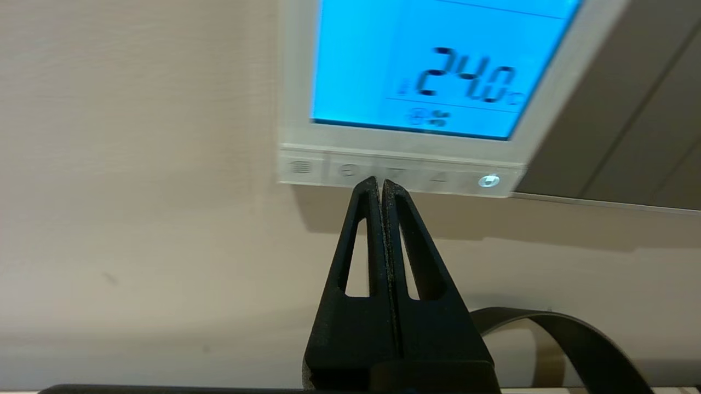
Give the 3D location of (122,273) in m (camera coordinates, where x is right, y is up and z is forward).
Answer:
(-0.121, -0.038, 0.187)

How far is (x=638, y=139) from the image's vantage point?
0.12 metres

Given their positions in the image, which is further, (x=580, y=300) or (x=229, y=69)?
(x=580, y=300)

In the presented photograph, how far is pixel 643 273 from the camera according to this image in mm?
208

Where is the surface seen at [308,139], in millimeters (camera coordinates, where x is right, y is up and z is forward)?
(-14, 20, 115)

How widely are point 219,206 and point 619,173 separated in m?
0.16

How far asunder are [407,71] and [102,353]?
0.910 feet

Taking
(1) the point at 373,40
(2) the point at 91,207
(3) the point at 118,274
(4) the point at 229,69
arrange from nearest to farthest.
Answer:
(1) the point at 373,40 → (4) the point at 229,69 → (2) the point at 91,207 → (3) the point at 118,274

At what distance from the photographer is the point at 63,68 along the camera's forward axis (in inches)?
4.45

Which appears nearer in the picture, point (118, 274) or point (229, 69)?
point (229, 69)

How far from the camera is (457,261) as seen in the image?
19.2 cm

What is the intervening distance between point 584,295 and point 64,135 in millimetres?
282

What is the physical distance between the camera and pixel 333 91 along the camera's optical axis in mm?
105

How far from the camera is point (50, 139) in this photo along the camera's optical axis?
0.427 ft

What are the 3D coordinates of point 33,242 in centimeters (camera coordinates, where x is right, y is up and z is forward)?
(-15.0, -1.9, 16.7)

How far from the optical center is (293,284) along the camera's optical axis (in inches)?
7.86

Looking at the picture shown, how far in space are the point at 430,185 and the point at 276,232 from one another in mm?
79

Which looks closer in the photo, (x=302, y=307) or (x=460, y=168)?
(x=460, y=168)

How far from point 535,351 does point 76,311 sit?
1.037 feet

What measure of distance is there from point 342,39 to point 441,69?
0.098 ft

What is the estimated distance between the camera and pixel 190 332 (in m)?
0.23

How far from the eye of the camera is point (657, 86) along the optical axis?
0.11m

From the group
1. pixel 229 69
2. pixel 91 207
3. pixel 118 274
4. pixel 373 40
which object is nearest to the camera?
pixel 373 40
